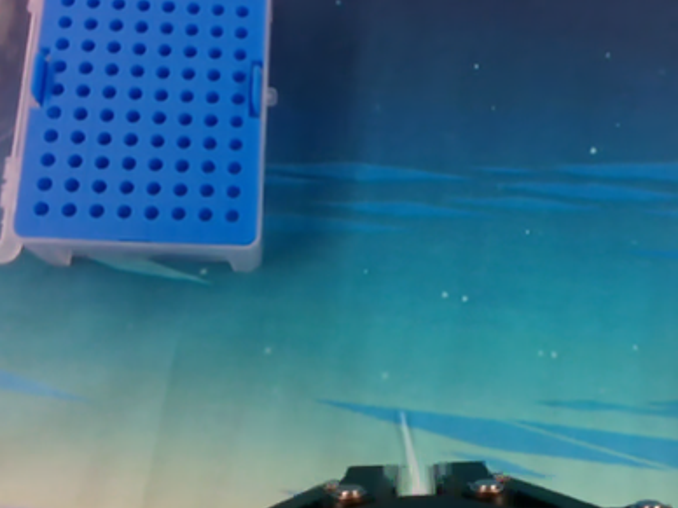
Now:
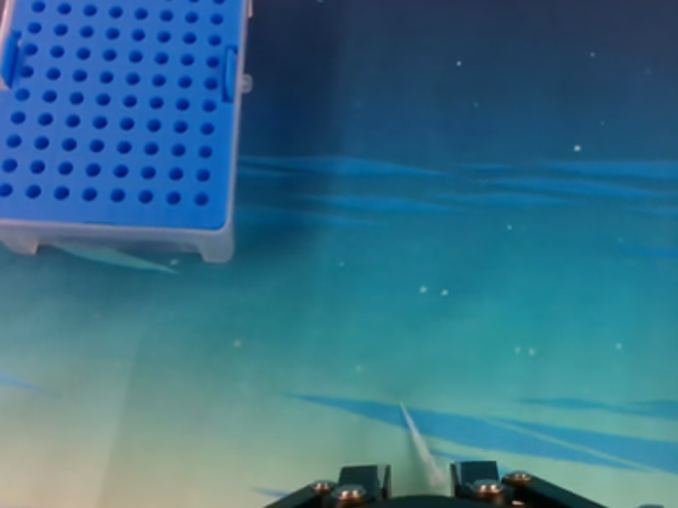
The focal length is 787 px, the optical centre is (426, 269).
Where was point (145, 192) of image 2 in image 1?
[178, 209]
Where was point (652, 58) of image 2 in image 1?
[667, 59]
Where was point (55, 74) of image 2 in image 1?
[84, 91]
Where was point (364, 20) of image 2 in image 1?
[382, 25]
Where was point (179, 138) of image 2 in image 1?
[208, 155]
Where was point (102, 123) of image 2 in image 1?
[133, 140]
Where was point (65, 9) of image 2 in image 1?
[91, 24]
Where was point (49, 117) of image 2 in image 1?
[81, 135]
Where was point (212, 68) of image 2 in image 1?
[238, 83]
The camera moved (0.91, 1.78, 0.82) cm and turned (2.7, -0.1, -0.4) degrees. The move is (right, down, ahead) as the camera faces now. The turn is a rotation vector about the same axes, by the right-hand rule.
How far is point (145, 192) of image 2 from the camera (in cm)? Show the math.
Same point in image 1: (178, 209)
Lens distortion: small
Without the rotation = (178, 209) rotated by (-2.7, 0.1, 0.4) degrees = (180, 245)
Shift in y = 245 - 192 = 53 px
Pixels from centre = 245 - 269 = -24 px
Depth = (focal length * move down - pixels from centre * move ahead) / shift = (787 * 1.78 - (-24) * 0.82) / 53 = (1400.86 - (-19.68)) / 53 = 1420.54 / 53 = 26.8 cm
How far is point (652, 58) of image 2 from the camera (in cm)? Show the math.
Same point in image 1: (667, 59)
Lens distortion: small
Without the rotation = (667, 59) rotated by (-2.7, 0.1, 0.4) degrees = (667, 100)
Shift in y = 100 - 58 = 42 px
Pixels from centre = 100 - 269 = -169 px
Depth = (focal length * move down - pixels from centre * move ahead) / shift = (787 * 1.78 - (-169) * 0.82) / 42 = (1400.86 - (-138.58)) / 42 = 1539.44 / 42 = 36.7 cm
